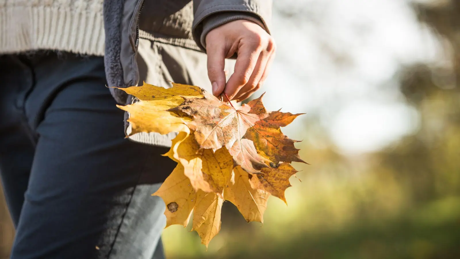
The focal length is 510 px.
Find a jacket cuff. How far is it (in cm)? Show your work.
Location: (225, 20)
Endpoints: (202, 28), (256, 15)
Size in pixels = √((256 − 202)² + (28 − 15)²) = 56 px
True size ≈ 8.8 cm
Depth = focal length × true size ÷ size in pixels = 510 × 8.8 ÷ 56 = 80.1 cm
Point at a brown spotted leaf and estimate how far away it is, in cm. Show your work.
Location: (223, 128)
Endpoints: (184, 98), (266, 166)
Size in pixels = √((266 − 184)² + (166 − 98)²) = 107 px
True size ≈ 14.5 cm
Depth = focal length × true size ÷ size in pixels = 510 × 14.5 ÷ 107 = 69.1 cm
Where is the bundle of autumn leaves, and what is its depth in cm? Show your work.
Location: (215, 153)
Endpoints: (120, 88), (284, 200)
Size in pixels = √((284 − 120)² + (200 − 88)²) = 199 px
True size ≈ 27.2 cm
Depth = focal length × true size ÷ size in pixels = 510 × 27.2 ÷ 199 = 69.7 cm
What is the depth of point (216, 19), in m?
0.806
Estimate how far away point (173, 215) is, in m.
0.696
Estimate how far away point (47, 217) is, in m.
0.853
